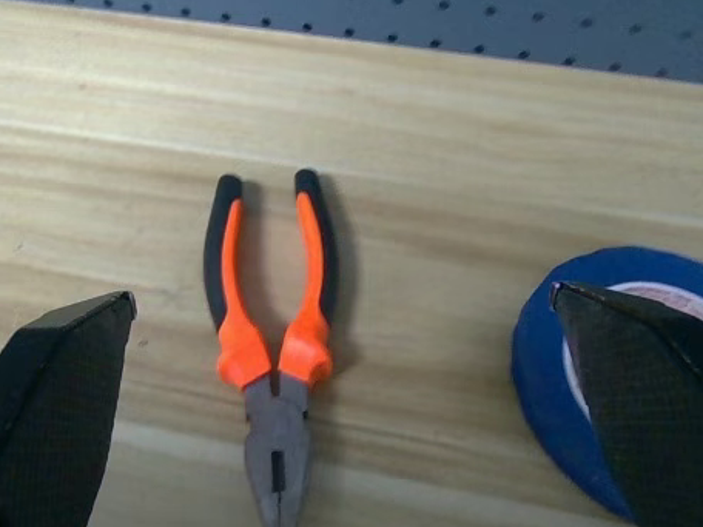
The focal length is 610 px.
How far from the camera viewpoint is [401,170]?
0.944 ft

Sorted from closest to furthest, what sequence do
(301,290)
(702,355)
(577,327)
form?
(702,355) < (577,327) < (301,290)

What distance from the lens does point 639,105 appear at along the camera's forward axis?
326mm

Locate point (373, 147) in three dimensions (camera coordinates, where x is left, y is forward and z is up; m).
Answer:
(-0.010, 0.294, 0.056)

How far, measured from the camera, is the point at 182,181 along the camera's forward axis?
271mm

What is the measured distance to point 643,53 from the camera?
328mm

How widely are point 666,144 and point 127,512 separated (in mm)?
294

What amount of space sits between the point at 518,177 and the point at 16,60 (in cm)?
26.5

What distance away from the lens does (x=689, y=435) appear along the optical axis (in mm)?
75

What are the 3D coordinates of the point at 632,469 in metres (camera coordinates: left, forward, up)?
(-0.038, 0.085, -0.028)

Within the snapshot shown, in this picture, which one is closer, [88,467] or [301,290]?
[88,467]

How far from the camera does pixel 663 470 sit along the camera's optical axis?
7.9 centimetres

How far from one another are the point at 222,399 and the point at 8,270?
108 millimetres

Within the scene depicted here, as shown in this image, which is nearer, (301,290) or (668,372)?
(668,372)

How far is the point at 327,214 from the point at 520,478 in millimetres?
123

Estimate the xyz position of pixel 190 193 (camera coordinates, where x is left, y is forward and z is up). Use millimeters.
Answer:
(73, 268, 31)

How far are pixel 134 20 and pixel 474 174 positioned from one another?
20.3 cm

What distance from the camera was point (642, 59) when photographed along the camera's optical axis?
0.331 m

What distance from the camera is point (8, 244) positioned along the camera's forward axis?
0.802 feet

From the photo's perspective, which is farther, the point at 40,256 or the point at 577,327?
the point at 40,256

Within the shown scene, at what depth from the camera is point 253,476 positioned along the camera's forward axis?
0.193 metres

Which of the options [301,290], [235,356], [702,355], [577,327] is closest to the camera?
[702,355]

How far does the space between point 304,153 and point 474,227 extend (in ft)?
0.280
